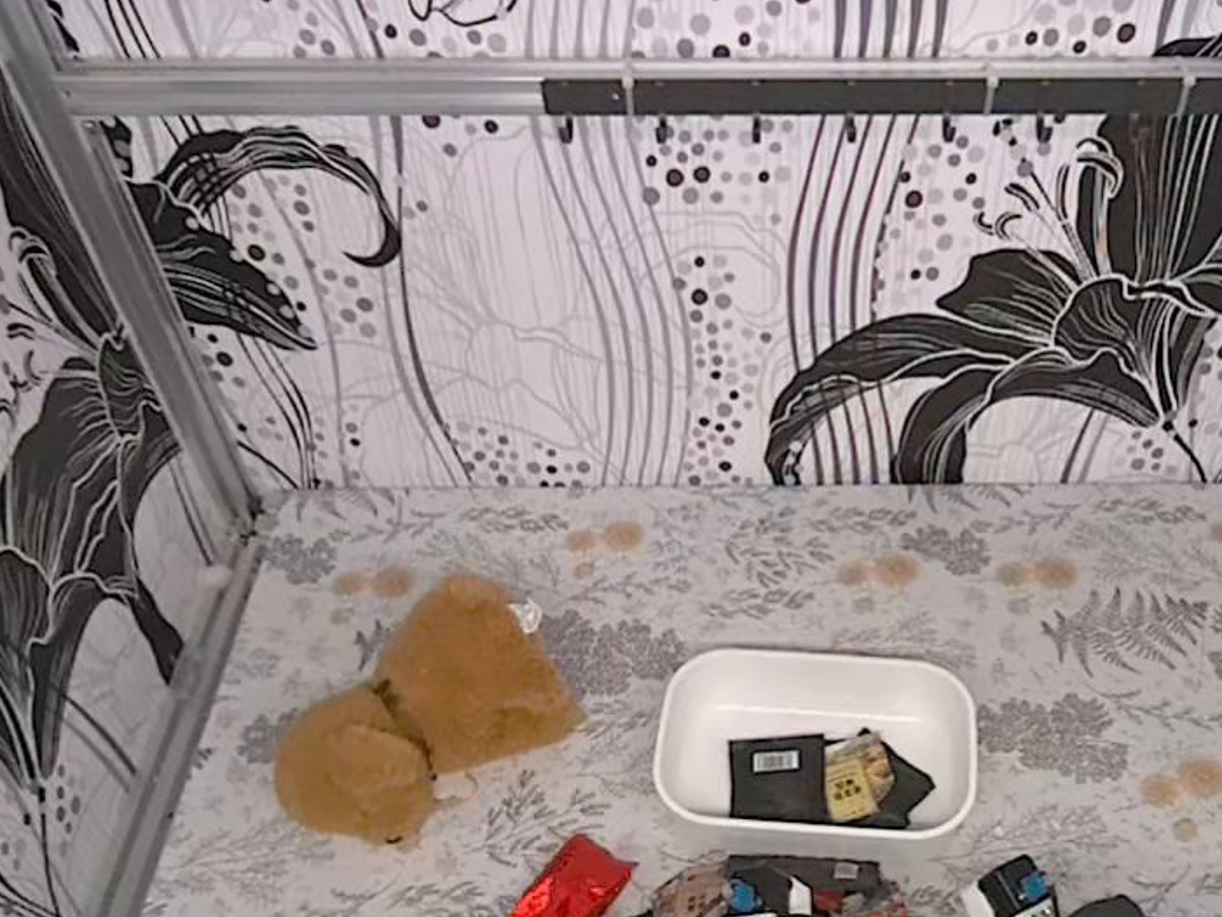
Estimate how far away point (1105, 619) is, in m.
1.141
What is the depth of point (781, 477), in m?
1.262
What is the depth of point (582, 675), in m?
1.108
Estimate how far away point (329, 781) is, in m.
0.929
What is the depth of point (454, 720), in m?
0.975
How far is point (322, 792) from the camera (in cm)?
93.5
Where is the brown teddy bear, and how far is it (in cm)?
(470, 678), 97.1 cm
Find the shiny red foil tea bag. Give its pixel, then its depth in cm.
(562, 905), 94.3 cm
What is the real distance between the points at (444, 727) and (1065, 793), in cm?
49.4
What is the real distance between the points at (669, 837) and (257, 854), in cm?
32.2
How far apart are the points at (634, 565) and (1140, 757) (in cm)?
48.2
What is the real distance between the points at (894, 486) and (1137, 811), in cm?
41.0
